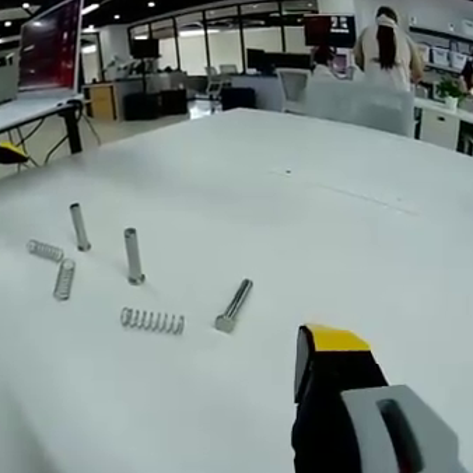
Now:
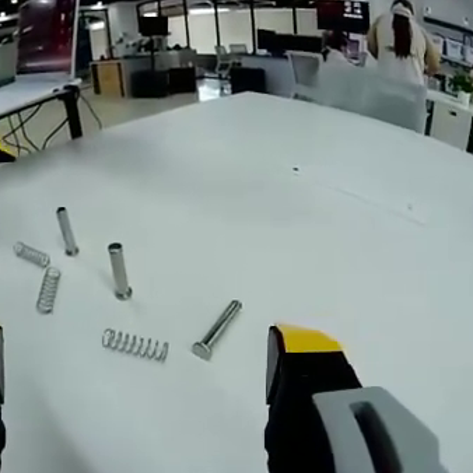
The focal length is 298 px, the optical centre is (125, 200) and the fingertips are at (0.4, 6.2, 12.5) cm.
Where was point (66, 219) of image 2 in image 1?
[79, 215]
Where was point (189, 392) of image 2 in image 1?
[208, 360]
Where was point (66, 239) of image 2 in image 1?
[78, 236]
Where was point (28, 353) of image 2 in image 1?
[45, 336]
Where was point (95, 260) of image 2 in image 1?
[107, 254]
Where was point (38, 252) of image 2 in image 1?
[52, 247]
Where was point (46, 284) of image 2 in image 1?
[62, 275]
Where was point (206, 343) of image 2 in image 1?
[228, 316]
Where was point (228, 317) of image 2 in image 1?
[242, 294]
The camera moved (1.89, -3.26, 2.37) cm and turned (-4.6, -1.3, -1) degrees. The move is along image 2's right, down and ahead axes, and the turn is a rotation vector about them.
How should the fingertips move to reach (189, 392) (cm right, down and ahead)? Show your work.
Match in image 1: (208, 360)
Lens distortion: too large to triangulate
Depth: about 17.5 cm
Right of the camera: about 4.5 cm
Down from the camera: about 13.6 cm
Offset = (right, down, depth) - fingertips = (4.5, 13.6, 17.5) - (0.4, 6.2, 12.5) = (4.1, 7.4, 5.0) cm
Would the fingertips close on that exact spot? no
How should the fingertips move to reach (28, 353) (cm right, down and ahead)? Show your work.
Match in image 1: (45, 336)
Lens distortion: too large to triangulate
Depth: about 21.8 cm
Right of the camera: about -8.2 cm
Down from the camera: about 12.9 cm
Offset = (right, down, depth) - fingertips = (-8.2, 12.9, 21.8) - (0.4, 6.2, 12.5) = (-8.6, 6.7, 9.3) cm
Would the fingertips close on that exact spot? no
